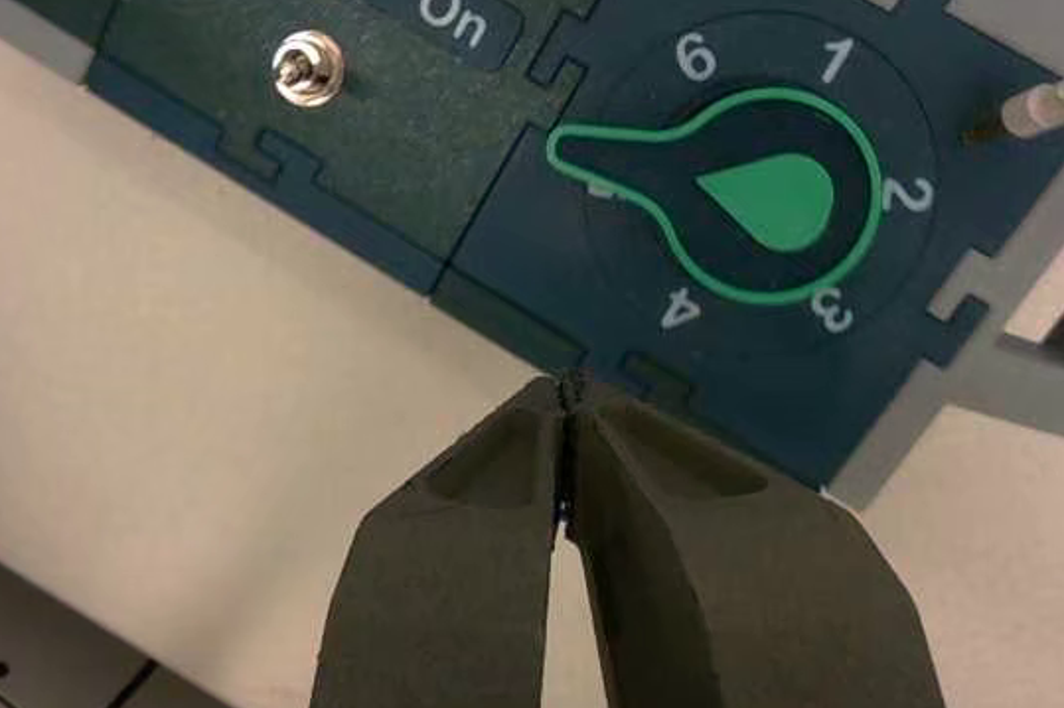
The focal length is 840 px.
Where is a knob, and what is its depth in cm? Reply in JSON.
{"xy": [762, 198], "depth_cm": 16.1}
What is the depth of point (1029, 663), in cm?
27.5
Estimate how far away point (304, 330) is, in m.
0.298
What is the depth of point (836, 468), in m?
0.187
